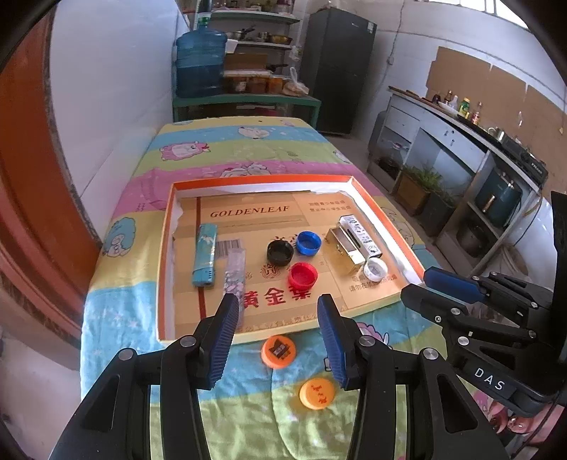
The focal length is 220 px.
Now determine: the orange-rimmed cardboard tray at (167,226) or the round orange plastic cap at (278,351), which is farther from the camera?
orange-rimmed cardboard tray
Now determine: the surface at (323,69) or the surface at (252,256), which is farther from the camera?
surface at (323,69)
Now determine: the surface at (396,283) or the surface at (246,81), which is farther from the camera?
surface at (246,81)
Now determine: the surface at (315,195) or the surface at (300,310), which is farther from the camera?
surface at (315,195)
